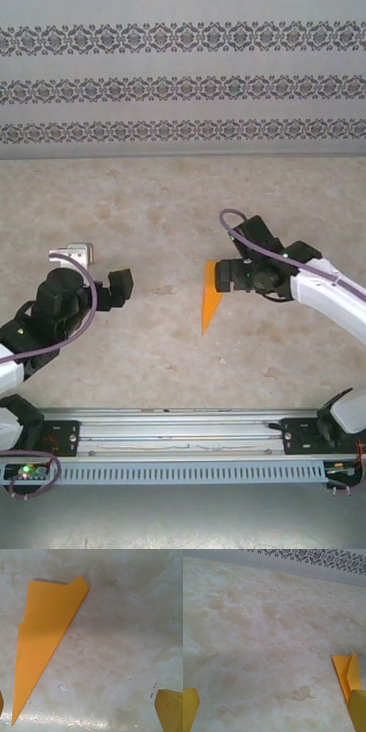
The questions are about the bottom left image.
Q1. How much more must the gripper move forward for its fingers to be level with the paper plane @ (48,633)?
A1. 112 mm

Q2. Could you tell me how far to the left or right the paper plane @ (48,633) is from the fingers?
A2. left by 38 mm

